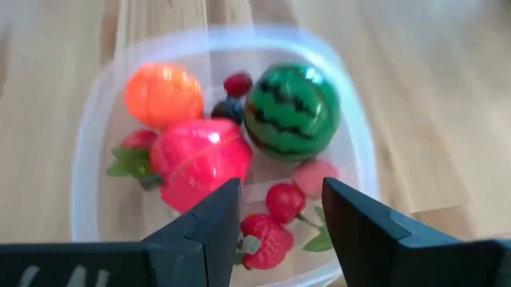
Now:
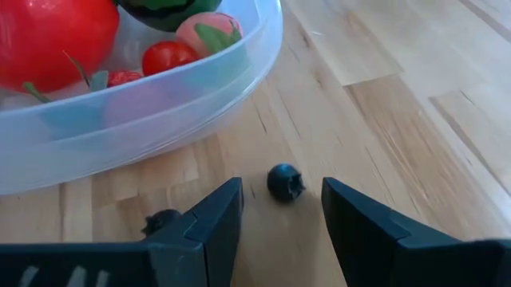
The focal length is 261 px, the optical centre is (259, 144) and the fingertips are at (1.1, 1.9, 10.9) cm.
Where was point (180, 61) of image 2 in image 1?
[295, 206]
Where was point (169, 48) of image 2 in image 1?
[287, 192]
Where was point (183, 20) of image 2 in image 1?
[298, 163]
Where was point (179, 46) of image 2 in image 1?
[294, 191]
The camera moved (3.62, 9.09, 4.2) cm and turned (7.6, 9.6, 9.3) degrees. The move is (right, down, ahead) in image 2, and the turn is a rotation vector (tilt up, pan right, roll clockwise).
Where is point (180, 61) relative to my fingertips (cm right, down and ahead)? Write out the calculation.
Match in image 1: (295, 206)
Lens distortion: small
Corrected for the turn = (295, 206) rotated by (-7.6, -9.6, -9.3) degrees = (264, 240)
Shift in y = 240 - 61 = 179 px
Pixels from centre = 240 - 144 = 96 px
Depth = (focal length * move down - pixels from centre * move ahead) / shift = (261 * 9.09 - 96 * 4.2) / 179 = (2372.49 - 403.2) / 179 = 1969.29 / 179 = 11.0 cm
Right of the camera = (x - centre x) * depth / focal length = (180 - 259) * 11.0 / 261 = -3.3 cm
Down from the camera = (y - centre y) * depth / focal length = (61 - 144) * 11.0 / 261 = -3.5 cm
From the fingertips = (right, down, depth) - fingertips = (-3.3, -3.5, 11.0) - (1.1, 1.9, 10.9) = (-4.4, -5.4, 0.1) cm
If I closed now, would that point be between the fingertips? no
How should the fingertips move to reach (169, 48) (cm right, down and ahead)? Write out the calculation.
Match in image 1: (287, 192)
Lens distortion: small
Corrected for the turn = (287, 192) rotated by (-7.6, -9.6, -9.3) degrees = (254, 227)
Shift in y = 227 - 48 = 179 px
Pixels from centre = 227 - 144 = 83 px
Depth = (focal length * move down - pixels from centre * move ahead) / shift = (261 * 9.09 - 83 * 4.2) / 179 = (2372.49 - 348.6) / 179 = 2023.89 / 179 = 11.3 cm
Right of the camera = (x - centre x) * depth / focal length = (169 - 259) * 11.3 / 261 = -3.9 cm
Down from the camera = (y - centre y) * depth / focal length = (48 - 144) * 11.3 / 261 = -4.2 cm
From the fingertips = (right, down, depth) - fingertips = (-3.9, -4.2, 11.3) - (1.1, 1.9, 10.9) = (-5.0, -6.1, 0.4) cm
If I closed now, would that point be between the fingertips? no
